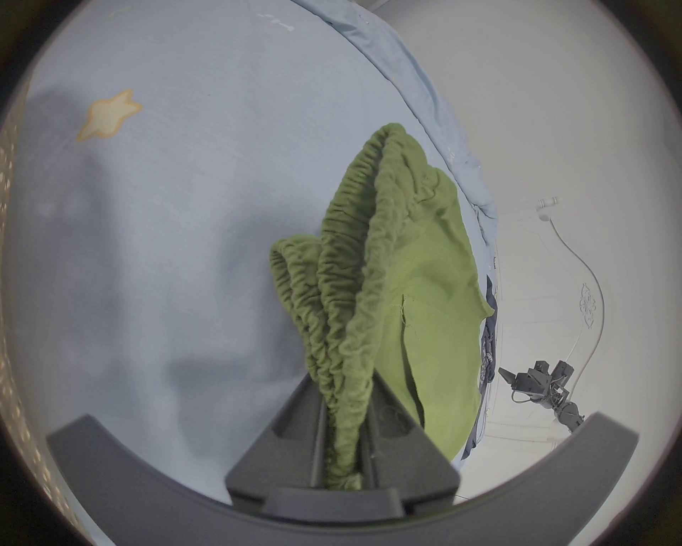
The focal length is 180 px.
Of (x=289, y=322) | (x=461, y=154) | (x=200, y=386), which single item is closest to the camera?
(x=200, y=386)

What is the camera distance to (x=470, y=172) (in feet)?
1.54

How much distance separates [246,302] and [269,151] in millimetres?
83

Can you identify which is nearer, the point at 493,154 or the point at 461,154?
the point at 461,154

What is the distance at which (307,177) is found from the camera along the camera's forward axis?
0.10 metres

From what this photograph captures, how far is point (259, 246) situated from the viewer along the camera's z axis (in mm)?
81

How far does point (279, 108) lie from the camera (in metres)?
0.09

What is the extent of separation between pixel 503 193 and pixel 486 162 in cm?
32.0

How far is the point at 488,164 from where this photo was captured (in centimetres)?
116.4

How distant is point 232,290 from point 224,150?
70 millimetres

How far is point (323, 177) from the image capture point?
0.371 feet

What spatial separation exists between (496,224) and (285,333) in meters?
1.03

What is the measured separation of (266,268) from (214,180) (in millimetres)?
49

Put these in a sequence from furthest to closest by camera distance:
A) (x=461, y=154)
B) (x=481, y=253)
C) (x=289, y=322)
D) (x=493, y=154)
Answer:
(x=493, y=154) → (x=481, y=253) → (x=461, y=154) → (x=289, y=322)

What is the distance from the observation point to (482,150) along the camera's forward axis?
1.08 m

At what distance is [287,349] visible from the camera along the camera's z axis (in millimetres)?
84

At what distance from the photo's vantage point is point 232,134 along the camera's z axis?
0.07 m

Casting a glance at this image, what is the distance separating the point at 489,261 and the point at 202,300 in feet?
3.71

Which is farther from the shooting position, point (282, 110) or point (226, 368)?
point (282, 110)

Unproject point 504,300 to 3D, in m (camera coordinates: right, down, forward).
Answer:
(0.930, 0.153, 0.824)

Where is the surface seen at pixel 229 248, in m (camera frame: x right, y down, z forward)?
(-0.049, -0.011, 0.072)

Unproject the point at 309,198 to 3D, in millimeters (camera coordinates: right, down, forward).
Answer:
(-19, -45, 104)

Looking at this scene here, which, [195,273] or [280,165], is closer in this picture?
[195,273]
